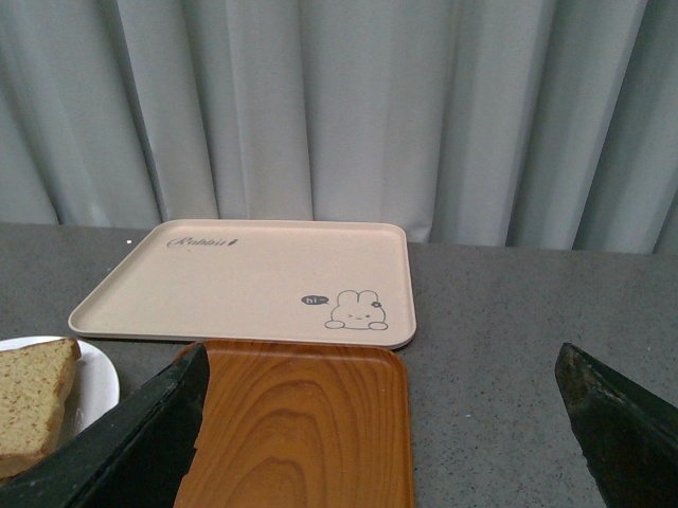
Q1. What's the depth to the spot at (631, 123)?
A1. about 534 mm

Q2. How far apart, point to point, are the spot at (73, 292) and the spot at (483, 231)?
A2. about 559 mm

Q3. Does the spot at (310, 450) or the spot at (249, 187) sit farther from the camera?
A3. the spot at (249, 187)

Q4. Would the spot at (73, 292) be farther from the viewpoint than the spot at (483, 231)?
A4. no

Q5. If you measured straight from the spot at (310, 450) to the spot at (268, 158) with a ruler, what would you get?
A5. about 393 mm

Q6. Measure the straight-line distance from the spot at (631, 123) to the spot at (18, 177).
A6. about 881 mm

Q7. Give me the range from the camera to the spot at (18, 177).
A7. about 648 mm

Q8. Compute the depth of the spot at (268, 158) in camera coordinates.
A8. about 585 mm

